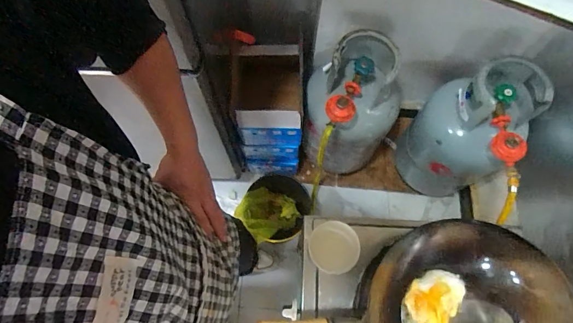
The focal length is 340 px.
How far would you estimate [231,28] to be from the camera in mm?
1082

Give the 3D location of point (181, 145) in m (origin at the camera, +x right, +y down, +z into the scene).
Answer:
(-0.161, -0.024, 0.525)

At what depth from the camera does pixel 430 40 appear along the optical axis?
3.728 ft

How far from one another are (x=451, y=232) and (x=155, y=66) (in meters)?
0.641

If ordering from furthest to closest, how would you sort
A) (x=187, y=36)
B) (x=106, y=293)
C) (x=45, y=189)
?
(x=187, y=36)
(x=106, y=293)
(x=45, y=189)

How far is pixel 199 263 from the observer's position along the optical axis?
0.444m

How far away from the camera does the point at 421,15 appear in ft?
3.346

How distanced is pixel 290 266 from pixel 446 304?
2.526 ft

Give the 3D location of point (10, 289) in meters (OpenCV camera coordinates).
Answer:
(-0.161, 0.075, 0.200)

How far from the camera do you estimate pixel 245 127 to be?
3.718ft

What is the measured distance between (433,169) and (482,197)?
0.319 meters

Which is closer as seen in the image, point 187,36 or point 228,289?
point 228,289

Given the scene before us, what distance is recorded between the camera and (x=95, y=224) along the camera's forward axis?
0.261 meters

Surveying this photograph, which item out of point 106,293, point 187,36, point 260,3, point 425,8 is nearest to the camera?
point 106,293

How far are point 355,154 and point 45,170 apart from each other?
1138mm

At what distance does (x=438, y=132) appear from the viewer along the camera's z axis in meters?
1.211

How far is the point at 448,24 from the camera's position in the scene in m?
1.048

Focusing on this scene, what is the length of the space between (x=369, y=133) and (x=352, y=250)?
510mm

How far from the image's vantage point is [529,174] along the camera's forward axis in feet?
3.905

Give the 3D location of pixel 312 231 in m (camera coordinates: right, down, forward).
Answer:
(0.061, 0.165, 0.804)

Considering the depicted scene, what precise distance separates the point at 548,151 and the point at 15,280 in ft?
4.594

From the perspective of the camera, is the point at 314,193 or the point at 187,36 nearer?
the point at 187,36
